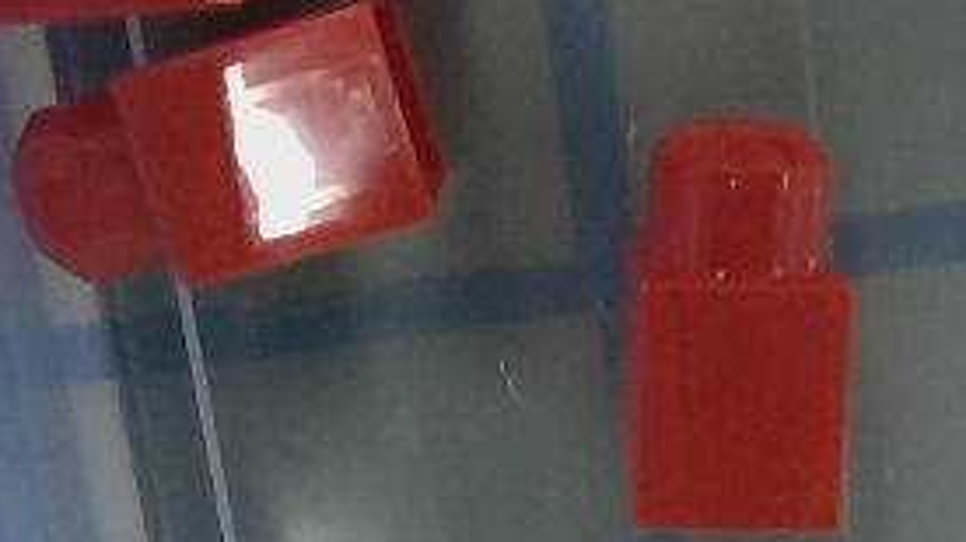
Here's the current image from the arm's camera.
narrower than 5 centimetres, the red block at pixel (740,361)?
yes
Tell me the actual length of the red block at pixel (740,361). In centimetres, please. Roughly is fine. Number only.
6
depth of the red block at pixel (740,361)
In centimetres, please. Roughly is fine. Number only.
23
